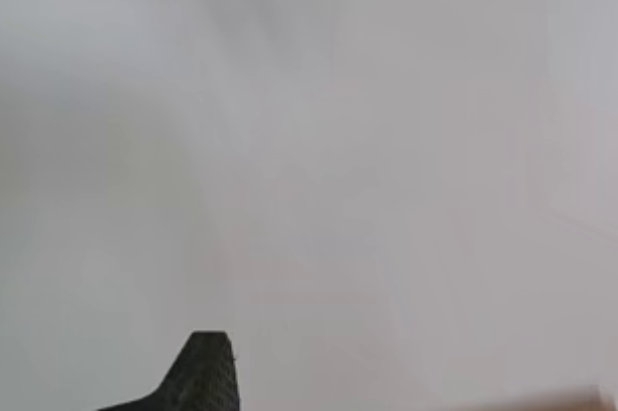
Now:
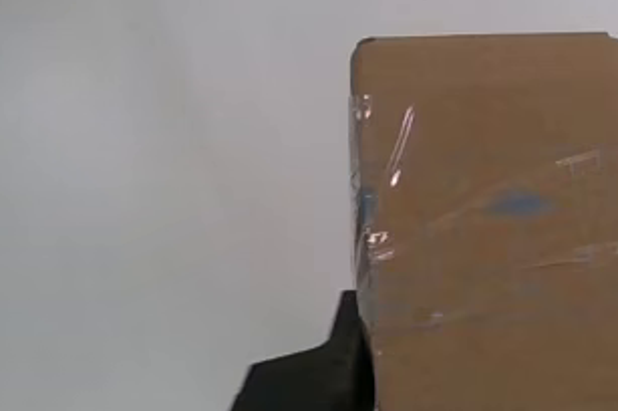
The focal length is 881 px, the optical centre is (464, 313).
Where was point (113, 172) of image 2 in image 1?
[140, 354]
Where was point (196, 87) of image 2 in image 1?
[224, 274]
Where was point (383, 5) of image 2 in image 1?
[406, 202]
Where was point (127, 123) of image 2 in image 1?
[157, 306]
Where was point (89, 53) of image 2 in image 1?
[125, 234]
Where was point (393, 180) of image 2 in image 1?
out of view
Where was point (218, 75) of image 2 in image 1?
[246, 263]
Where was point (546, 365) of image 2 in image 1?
out of view
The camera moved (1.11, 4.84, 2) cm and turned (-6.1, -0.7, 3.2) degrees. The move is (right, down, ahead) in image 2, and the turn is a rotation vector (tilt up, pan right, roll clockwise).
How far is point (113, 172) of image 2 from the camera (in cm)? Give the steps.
In image 1: (140, 354)
Lens distortion: small
With the camera's turn undone = (140, 354) rotated by (6.1, 0.7, -3.2) degrees = (152, 278)
Parallax in y = 278 - 172 = 106 px
Pixels from centre = 278 - 313 = -35 px
Depth = (focal length * move down - pixels from centre * move ahead) / parallax = (881 * 4.84 - (-35) * 2) / 106 = (4264.04 - (-70)) / 106 = 4334.04 / 106 = 40.9 cm
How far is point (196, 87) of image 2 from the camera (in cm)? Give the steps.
In image 1: (224, 274)
Lens distortion: small
With the camera's turn undone = (224, 274) rotated by (6.1, 0.7, -3.2) degrees = (229, 193)
Parallax in y = 193 - 87 = 106 px
Pixels from centre = 193 - 313 = -120 px
Depth = (focal length * move down - pixels from centre * move ahead) / parallax = (881 * 4.84 - (-120) * 2) / 106 = (4264.04 - (-240)) / 106 = 4504.04 / 106 = 42.5 cm
